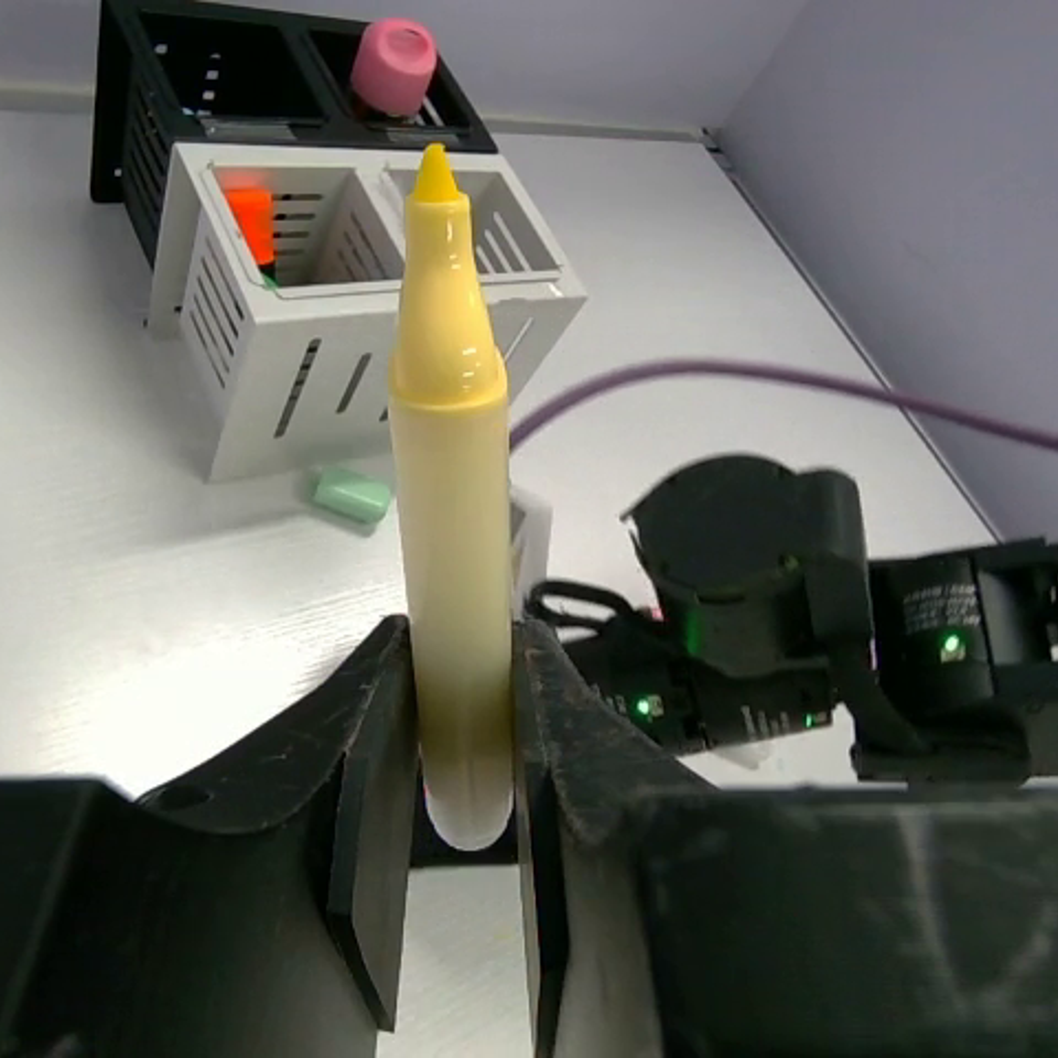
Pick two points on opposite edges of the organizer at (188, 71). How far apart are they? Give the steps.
Actual span ≈ 22.3 cm
Opposite edges: (93, 127), (493, 147)
Apparent span = √((493 - 93)² + (147 - 127)²) = 400 px
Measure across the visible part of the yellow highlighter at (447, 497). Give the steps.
Actual span ≈ 1.4 cm
Opposite edges: (396, 498), (507, 497)
Apparent span = √((507 - 396)² + (498 - 497)²) = 111 px
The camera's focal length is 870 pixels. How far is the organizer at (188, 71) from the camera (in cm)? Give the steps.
Depth = focal length × actual span / apparent span = 870 × 22.3 / 400 = 48.5 cm
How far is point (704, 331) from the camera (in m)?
0.719
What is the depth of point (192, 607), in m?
0.418
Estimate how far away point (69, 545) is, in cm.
40.8
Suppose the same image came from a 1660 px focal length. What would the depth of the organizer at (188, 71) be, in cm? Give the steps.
Depth = focal length × actual span / apparent span = 1660 × 22.3 / 400 = 92.5 cm
